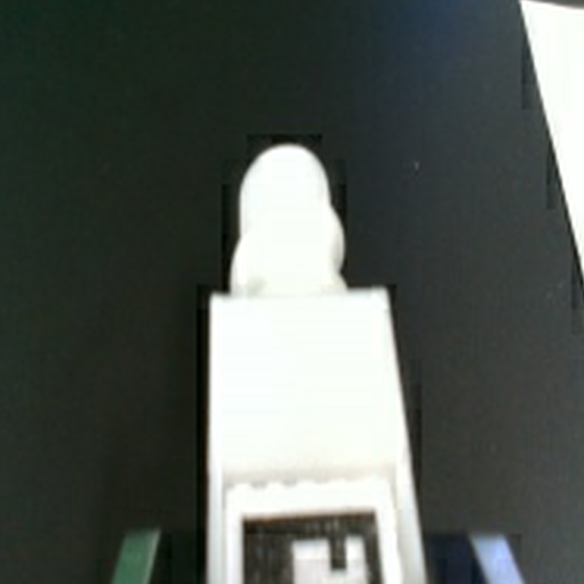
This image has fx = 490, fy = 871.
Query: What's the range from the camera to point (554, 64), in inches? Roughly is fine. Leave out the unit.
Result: 6
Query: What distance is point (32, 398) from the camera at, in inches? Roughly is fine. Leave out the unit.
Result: 4
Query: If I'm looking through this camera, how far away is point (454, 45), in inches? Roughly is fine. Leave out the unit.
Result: 6
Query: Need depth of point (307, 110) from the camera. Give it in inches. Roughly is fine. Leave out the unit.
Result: 6
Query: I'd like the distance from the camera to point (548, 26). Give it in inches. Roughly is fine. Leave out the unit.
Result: 7
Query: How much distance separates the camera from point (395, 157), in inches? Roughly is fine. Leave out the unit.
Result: 5
